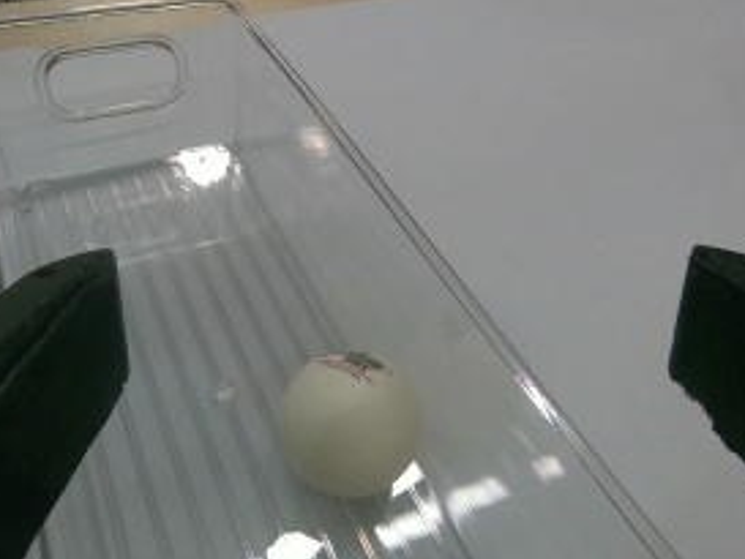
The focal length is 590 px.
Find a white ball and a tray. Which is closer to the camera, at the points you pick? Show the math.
White ball: pixel (353, 413), depth ≈ 15.2 cm
Tray: pixel (162, 151), depth ≈ 27.0 cm
Comparison: 15.2 < 27.0
Answer: white ball
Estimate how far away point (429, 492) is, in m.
0.181
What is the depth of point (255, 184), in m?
0.266
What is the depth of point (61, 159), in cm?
25.2
